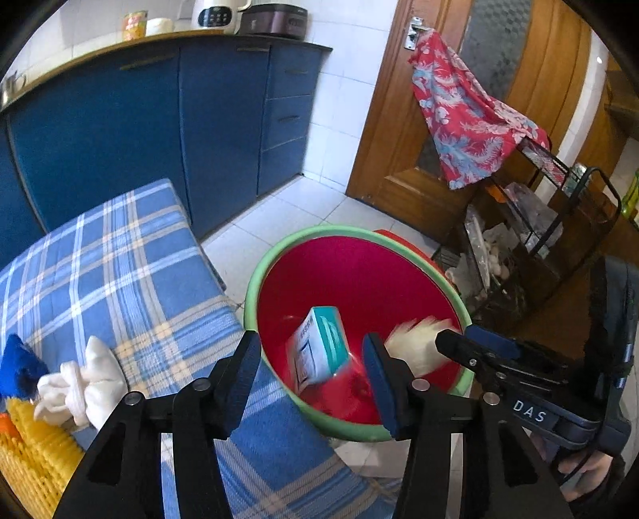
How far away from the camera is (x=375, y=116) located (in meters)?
0.935

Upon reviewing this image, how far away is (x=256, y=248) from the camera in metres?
0.973

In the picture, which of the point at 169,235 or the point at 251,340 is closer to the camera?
the point at 251,340

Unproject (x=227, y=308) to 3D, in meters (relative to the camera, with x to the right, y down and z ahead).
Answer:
(-0.071, 0.029, 0.191)

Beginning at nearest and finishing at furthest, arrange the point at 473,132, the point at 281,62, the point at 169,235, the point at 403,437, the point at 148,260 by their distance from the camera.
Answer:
1. the point at 403,437
2. the point at 148,260
3. the point at 169,235
4. the point at 473,132
5. the point at 281,62

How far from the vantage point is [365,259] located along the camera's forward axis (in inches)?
12.93

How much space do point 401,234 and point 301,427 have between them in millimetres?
1179

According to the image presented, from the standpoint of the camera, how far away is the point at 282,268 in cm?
27.4

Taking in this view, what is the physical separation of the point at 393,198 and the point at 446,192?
0.922 feet

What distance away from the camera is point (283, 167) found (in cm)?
117.1

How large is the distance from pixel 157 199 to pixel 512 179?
1.077 metres

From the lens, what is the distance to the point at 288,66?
731 mm

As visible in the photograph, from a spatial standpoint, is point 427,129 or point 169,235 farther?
point 427,129

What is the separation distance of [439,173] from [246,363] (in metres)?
1.168

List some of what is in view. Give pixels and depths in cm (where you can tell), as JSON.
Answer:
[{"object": "white crumpled wad", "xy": [86, 379]}, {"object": "red basin", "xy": [360, 280], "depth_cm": 35.1}, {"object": "checked tablecloth", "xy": [120, 272], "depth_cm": 18.8}, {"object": "teal box", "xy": [320, 349]}]

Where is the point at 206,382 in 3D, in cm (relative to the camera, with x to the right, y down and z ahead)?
(-3.8, 3.9, 7.5)

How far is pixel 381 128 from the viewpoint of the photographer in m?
0.963

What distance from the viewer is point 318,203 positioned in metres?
1.236
